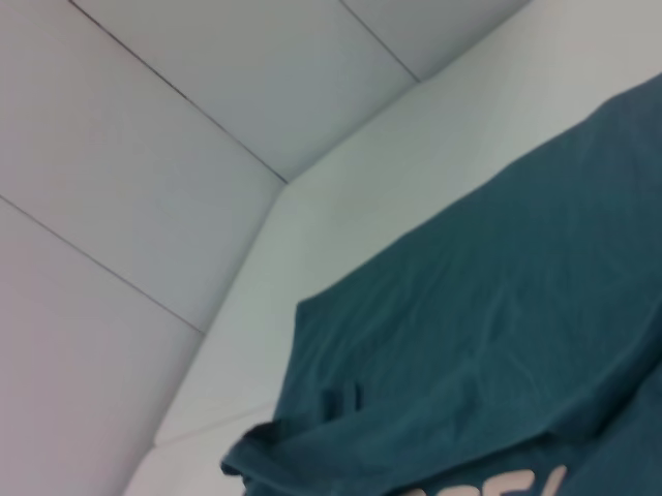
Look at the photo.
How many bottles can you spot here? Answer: None
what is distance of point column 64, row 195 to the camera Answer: 1026 mm
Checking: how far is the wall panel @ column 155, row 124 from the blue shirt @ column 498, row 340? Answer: 892 mm
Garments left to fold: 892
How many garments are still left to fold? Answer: 892 garments
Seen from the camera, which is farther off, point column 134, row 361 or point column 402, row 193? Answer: Point column 134, row 361
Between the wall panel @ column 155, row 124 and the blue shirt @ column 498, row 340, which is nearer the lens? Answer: The blue shirt
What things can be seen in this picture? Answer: Teal cloth with pale printing, a white surface, pale panels
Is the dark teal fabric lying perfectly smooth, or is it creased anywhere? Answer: It is creased and partly folded over near the bottom.
